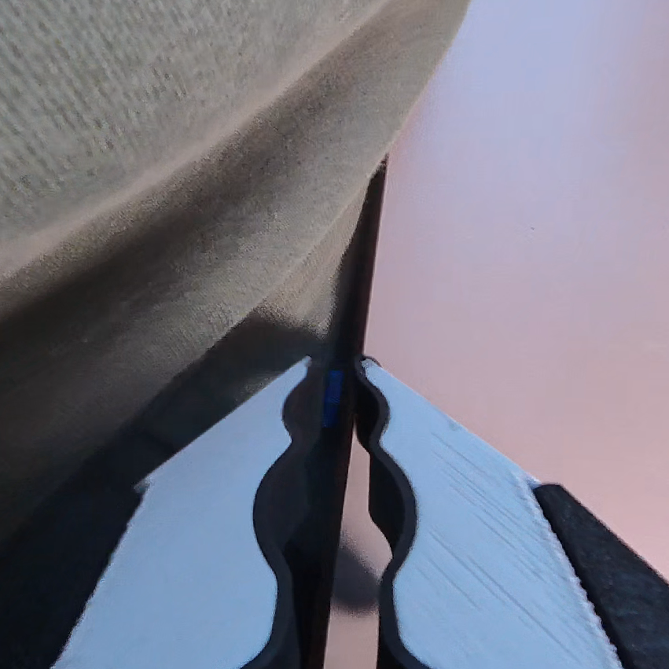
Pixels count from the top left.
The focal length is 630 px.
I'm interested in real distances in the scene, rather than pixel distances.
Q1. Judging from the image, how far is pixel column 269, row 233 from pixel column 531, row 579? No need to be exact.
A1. 3 inches

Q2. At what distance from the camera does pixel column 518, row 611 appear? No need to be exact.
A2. 3 inches

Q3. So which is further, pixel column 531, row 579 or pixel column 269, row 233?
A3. pixel column 269, row 233

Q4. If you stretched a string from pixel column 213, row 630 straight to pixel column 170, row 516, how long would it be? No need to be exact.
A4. 1 inch

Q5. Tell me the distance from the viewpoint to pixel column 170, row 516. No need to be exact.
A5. 3 inches

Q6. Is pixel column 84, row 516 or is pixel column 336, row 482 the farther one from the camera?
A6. pixel column 336, row 482

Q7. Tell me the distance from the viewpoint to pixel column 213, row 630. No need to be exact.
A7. 3 inches

